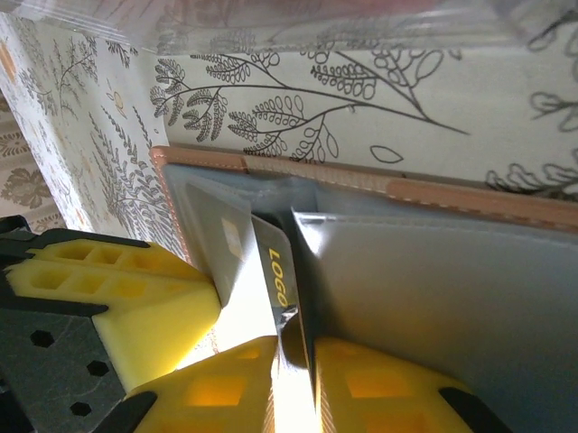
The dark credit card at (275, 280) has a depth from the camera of 3.6 inches.
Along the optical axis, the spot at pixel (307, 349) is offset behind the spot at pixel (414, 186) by 1.2 inches.
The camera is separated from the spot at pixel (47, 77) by 9.2 inches.
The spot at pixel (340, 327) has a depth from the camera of 3.5 inches.
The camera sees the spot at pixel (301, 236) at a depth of 3.3 inches.
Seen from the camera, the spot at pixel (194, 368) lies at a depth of 2.8 inches.
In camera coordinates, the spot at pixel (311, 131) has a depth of 2.9 inches.
